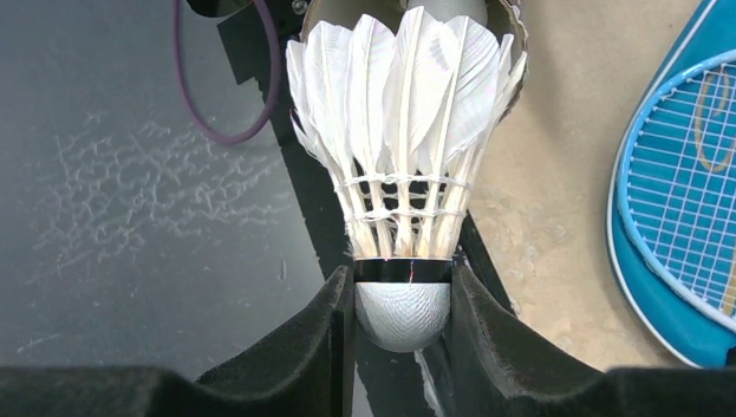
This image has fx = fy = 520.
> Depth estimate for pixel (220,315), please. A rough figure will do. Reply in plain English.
I'd estimate 0.44 m.
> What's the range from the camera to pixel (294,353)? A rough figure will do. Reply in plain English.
The camera is 0.08 m from pixel (294,353).
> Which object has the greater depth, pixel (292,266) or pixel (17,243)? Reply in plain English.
That would be pixel (17,243).
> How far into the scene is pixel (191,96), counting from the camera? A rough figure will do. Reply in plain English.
0.49 m from the camera.
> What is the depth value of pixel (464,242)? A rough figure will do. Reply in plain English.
It's roughly 0.38 m from the lens.
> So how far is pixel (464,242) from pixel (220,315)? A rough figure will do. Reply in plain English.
It's about 0.22 m.
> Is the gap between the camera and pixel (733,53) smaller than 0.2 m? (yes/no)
no
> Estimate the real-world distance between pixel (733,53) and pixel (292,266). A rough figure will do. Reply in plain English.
0.35 m
